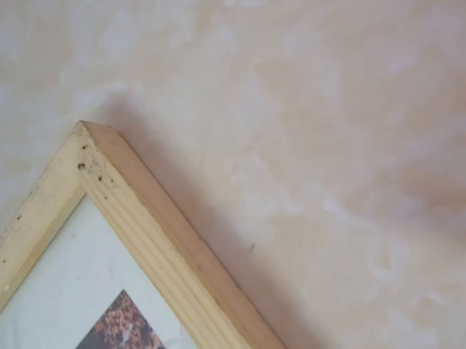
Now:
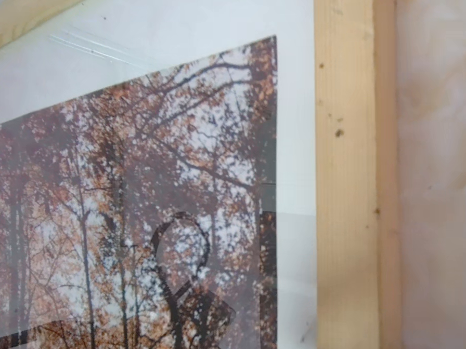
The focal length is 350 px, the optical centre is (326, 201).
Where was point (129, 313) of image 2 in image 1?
out of view
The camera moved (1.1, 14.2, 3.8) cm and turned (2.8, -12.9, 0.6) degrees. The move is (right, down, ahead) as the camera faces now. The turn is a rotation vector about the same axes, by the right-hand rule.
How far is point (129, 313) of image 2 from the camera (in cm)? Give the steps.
Same point in image 1: out of view, so can't triangulate
Depth ≈ 16.3 cm
